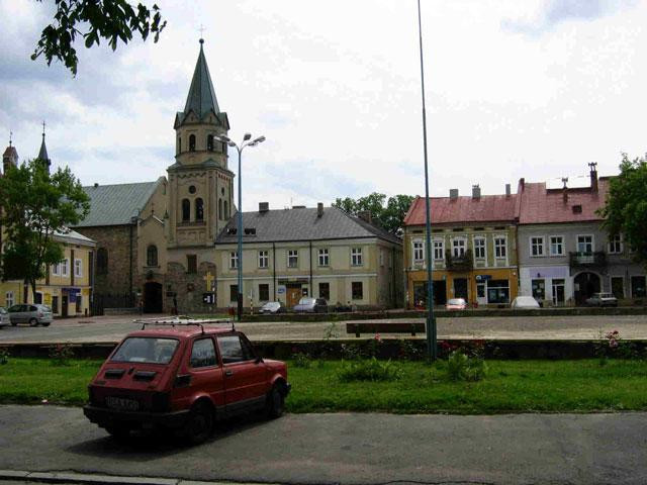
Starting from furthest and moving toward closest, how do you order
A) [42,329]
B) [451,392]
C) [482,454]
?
[42,329]
[451,392]
[482,454]

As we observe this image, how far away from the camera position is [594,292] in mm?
57625

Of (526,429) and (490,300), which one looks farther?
(490,300)

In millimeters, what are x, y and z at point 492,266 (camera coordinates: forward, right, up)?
(60406, 14760, -2071)

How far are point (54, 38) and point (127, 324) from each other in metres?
34.7

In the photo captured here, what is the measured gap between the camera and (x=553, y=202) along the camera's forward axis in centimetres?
6144

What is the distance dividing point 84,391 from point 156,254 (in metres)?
62.2

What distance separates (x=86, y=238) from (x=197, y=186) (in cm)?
1195

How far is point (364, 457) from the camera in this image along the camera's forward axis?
27.1 ft

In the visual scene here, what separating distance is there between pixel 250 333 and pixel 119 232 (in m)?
54.2

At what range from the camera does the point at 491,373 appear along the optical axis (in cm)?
1353

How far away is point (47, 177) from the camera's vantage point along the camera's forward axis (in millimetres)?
48906

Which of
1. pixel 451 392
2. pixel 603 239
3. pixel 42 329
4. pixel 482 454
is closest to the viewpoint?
pixel 482 454

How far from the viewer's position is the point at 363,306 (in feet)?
201

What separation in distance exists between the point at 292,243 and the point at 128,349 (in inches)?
2193

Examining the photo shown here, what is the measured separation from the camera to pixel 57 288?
61.1 m

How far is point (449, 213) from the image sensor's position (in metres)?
63.0

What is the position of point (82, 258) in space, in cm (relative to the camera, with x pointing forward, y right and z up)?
(6594, -2294, -149)

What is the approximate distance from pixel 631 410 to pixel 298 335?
565 inches

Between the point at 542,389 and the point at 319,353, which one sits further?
the point at 319,353

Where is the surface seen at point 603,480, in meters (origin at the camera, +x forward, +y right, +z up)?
(7.11, 2.87, -2.44)

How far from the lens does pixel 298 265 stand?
6494 cm
